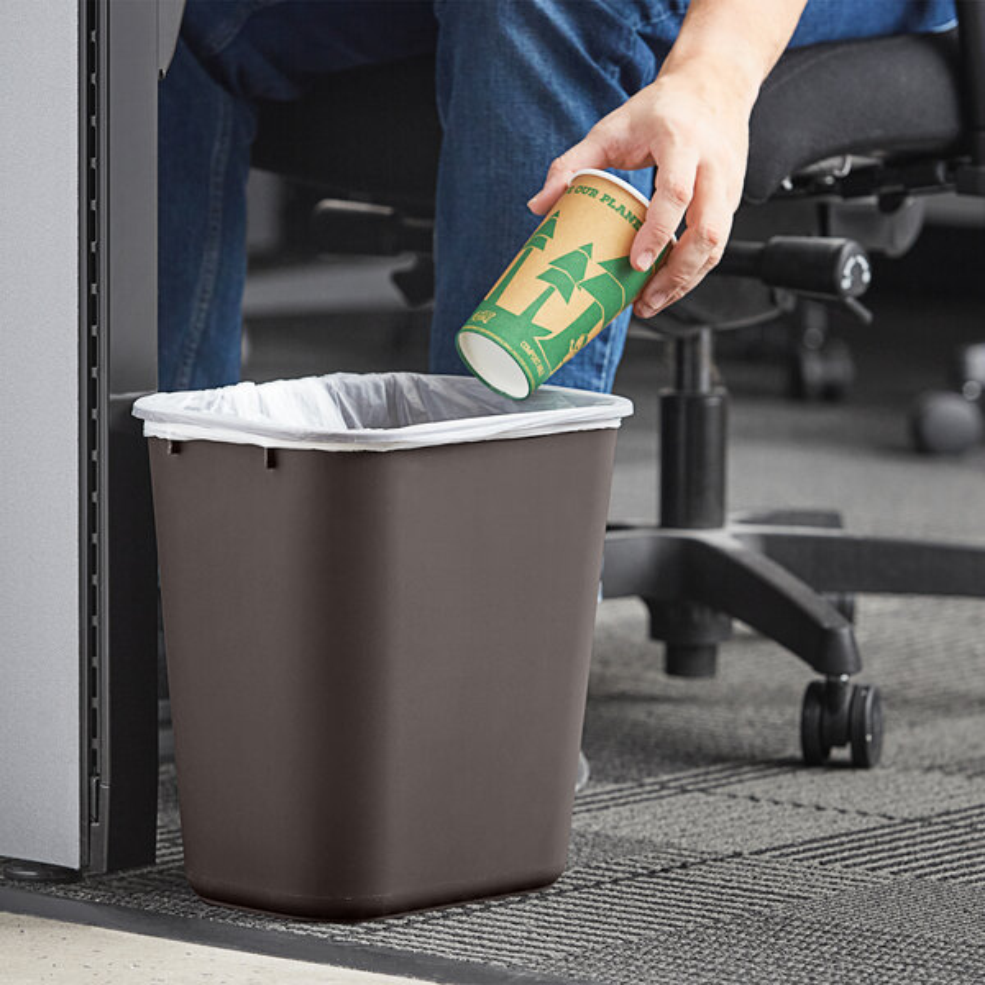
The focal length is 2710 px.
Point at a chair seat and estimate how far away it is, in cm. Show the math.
Pixel: (787, 120)
Opposite edges: (255, 145), (959, 96)
Span in pixels = sqrt((959 - 255)^2 + (145 - 96)^2) = 706 px
True span ≈ 50.5 cm
Depth = focal length * true span / span in pixels = 2710 * 50.5 / 706 = 193.8 cm
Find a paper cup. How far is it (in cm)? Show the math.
Pixel: (558, 286)
Opposite edges: (486, 384), (632, 187)
Span in pixels = sqrt((632 - 486)^2 + (384 - 187)^2) = 245 px
True span ≈ 14.1 cm
Depth = focal length * true span / span in pixels = 2710 * 14.1 / 245 = 156.0 cm
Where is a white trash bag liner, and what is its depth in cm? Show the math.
Pixel: (370, 412)
Opposite edges: (133, 412), (631, 407)
Span in pixels = sqrt((631 - 133)^2 + (412 - 407)^2) = 498 px
True span ≈ 30.2 cm
Depth = focal length * true span / span in pixels = 2710 * 30.2 / 498 = 164.3 cm
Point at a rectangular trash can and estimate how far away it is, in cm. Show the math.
Pixel: (376, 636)
Opposite edges: (357, 916), (396, 375)
Span in pixels = sqrt((396 - 357)^2 + (916 - 375)^2) = 542 px
True span ≈ 31.2 cm
Depth = focal length * true span / span in pixels = 2710 * 31.2 / 542 = 156.0 cm
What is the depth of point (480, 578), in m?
1.553
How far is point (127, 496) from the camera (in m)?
1.612
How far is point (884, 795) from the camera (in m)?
1.855
